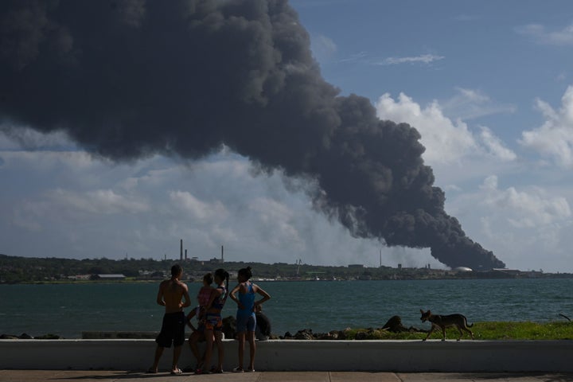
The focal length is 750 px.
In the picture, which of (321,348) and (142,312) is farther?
(142,312)

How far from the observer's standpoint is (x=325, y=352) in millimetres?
10906

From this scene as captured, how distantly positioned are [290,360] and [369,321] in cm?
3761

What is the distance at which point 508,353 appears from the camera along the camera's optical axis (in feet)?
35.0

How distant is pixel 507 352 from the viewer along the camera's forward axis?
10.7 m

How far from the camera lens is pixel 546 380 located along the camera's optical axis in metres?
9.91

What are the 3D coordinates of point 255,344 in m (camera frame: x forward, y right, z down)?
(10.88, -0.46, 2.24)

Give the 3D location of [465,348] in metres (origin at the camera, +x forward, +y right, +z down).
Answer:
(10.72, 2.58, 2.26)

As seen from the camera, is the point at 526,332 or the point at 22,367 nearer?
the point at 22,367

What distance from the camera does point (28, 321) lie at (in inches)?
2267

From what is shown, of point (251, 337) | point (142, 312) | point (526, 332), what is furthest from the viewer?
point (142, 312)

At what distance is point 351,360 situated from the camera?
10.9 metres

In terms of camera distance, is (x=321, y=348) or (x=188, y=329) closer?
(x=321, y=348)

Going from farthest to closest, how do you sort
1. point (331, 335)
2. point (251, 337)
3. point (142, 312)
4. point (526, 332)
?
point (142, 312), point (331, 335), point (526, 332), point (251, 337)

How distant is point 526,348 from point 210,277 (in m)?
4.66

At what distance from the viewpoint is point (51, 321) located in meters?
56.9

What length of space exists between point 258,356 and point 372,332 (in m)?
12.8

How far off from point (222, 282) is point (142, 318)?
157 feet

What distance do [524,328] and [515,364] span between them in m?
12.5

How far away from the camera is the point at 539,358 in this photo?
1069cm

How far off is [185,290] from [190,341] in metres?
0.79

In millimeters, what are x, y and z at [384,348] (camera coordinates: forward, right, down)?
(10875, 1433, 2291)

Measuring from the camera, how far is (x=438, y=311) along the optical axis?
5938 centimetres
